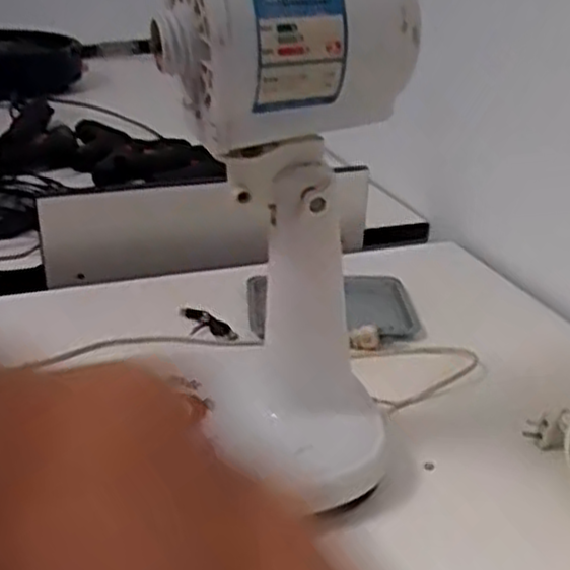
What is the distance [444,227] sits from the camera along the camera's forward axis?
107.7 centimetres

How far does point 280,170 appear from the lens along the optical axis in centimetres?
52.8

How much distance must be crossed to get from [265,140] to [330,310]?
0.131 meters

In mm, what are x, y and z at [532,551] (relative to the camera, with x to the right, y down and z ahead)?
(162, 174, 509)

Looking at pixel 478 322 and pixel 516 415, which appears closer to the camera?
pixel 516 415

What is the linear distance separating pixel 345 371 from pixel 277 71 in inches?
9.30

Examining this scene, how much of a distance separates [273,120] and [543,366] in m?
0.341

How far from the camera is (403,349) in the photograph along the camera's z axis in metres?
0.755

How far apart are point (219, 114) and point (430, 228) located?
653 mm

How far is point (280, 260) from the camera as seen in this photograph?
530 millimetres

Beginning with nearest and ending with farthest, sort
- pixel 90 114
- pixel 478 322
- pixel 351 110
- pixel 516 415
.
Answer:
pixel 351 110 → pixel 516 415 → pixel 478 322 → pixel 90 114

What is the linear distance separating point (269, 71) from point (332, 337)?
8.06 inches

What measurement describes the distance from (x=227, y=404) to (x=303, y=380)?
0.187 feet

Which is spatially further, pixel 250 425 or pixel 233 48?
pixel 250 425

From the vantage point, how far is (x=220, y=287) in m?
0.864

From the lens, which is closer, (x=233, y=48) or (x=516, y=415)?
(x=233, y=48)

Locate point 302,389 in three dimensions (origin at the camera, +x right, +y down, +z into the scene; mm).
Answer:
(13, 77, 580)

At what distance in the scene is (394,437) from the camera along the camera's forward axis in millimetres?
604

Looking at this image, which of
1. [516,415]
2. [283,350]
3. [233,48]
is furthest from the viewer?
[516,415]

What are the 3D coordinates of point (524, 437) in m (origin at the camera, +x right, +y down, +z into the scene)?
(0.189, 0.121, 0.617)

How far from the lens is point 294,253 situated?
1.723 feet

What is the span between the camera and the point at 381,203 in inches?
40.15

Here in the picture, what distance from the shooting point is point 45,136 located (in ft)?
4.017
